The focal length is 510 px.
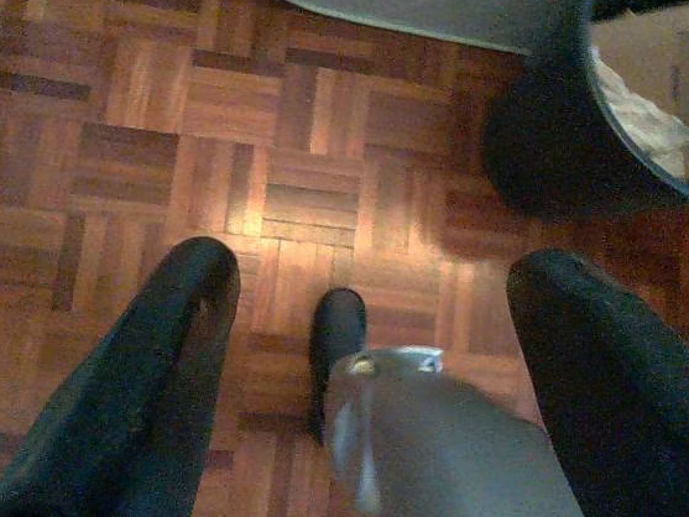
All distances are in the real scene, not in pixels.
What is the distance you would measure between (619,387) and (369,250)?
598 mm

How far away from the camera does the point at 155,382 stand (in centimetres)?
6.2

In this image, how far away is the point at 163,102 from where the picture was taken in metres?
0.64

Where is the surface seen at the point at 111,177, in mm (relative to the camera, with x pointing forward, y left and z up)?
(627, 294, 102)

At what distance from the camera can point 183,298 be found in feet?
0.25

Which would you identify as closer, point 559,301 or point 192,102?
point 559,301

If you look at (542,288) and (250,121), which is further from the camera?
(250,121)

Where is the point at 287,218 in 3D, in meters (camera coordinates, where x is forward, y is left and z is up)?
(0.652, 0.075, 0.052)

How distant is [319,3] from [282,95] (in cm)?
14.9

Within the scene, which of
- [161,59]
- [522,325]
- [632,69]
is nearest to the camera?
[522,325]

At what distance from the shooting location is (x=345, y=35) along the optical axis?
26.71 inches

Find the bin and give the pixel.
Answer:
(544, 152)

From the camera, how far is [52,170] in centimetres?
61.9

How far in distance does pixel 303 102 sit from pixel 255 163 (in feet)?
0.35

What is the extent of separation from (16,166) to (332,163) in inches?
15.50

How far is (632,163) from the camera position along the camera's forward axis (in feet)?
1.49

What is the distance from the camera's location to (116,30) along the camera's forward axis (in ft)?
2.10

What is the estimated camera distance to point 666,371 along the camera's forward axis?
0.06 metres
